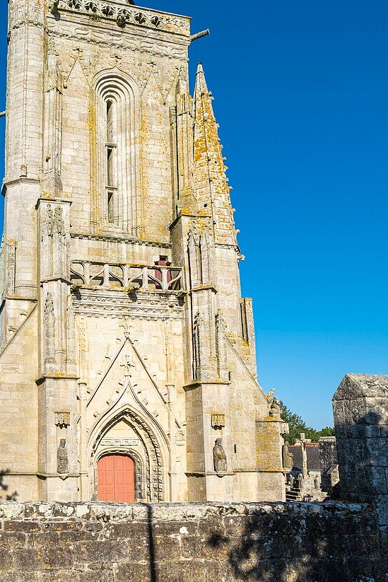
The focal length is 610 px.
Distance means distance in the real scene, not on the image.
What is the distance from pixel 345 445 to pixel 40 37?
18713 millimetres

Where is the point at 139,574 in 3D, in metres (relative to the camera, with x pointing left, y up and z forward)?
(0.49, -2.55, 5.42)

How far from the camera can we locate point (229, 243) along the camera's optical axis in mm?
20619

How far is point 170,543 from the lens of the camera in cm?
552

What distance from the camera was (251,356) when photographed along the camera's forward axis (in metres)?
20.0

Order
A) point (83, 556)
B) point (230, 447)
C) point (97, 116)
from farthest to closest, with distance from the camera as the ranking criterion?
1. point (97, 116)
2. point (230, 447)
3. point (83, 556)

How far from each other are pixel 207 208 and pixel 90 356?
625 cm

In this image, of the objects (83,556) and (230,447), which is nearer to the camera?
(83,556)

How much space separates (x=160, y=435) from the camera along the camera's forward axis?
17824 mm

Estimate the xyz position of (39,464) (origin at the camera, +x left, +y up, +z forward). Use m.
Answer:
(4.07, -4.57, 15.84)

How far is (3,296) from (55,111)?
6257 mm

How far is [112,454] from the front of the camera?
17.9 metres

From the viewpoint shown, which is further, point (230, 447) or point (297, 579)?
point (230, 447)

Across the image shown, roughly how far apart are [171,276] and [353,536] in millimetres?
14293

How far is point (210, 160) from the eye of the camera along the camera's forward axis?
824 inches

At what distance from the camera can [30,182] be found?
18907mm

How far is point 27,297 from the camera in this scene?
58.2 feet

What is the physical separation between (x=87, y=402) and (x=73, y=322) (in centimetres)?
239

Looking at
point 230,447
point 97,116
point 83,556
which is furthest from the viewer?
point 97,116

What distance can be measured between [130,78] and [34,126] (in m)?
4.34

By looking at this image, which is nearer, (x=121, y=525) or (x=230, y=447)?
(x=121, y=525)

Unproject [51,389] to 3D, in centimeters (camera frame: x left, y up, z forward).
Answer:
(367, -254, 1563)

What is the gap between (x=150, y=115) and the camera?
22.0 metres
